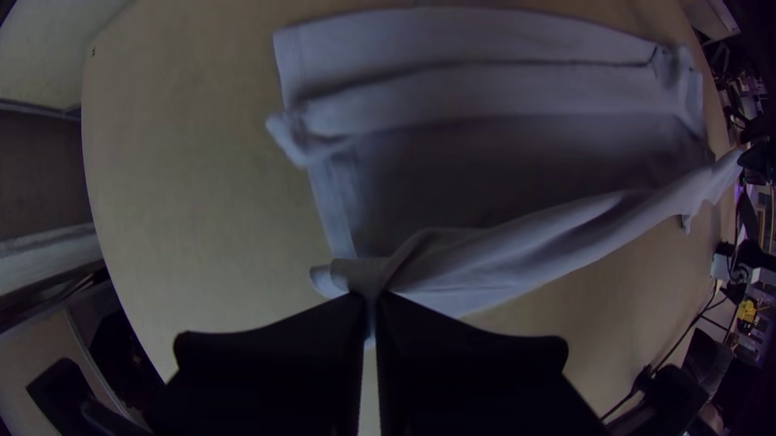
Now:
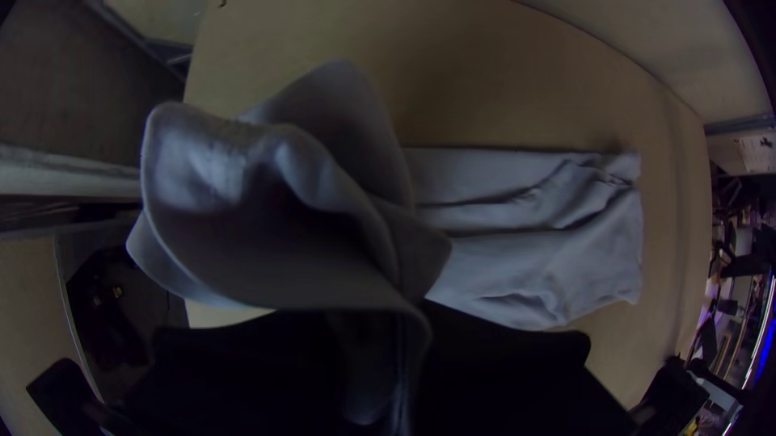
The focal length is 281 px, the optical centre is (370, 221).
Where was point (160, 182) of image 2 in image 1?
moved
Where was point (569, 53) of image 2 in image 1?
out of view
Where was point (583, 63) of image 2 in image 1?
out of view
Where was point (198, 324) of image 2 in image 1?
[147, 340]
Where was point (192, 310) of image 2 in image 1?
[138, 327]
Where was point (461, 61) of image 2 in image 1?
out of view
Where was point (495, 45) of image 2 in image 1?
out of view
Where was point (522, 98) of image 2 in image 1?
out of view
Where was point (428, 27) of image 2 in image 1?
out of view
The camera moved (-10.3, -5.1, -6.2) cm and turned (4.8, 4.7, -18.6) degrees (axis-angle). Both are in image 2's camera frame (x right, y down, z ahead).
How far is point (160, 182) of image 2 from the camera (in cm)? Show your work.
Match in image 1: it moved, so can't triangulate
Estimated depth ≈ 7.2 cm
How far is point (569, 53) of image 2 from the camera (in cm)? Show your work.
Match in image 1: out of view, so can't triangulate
Estimated depth ≈ 26.2 cm
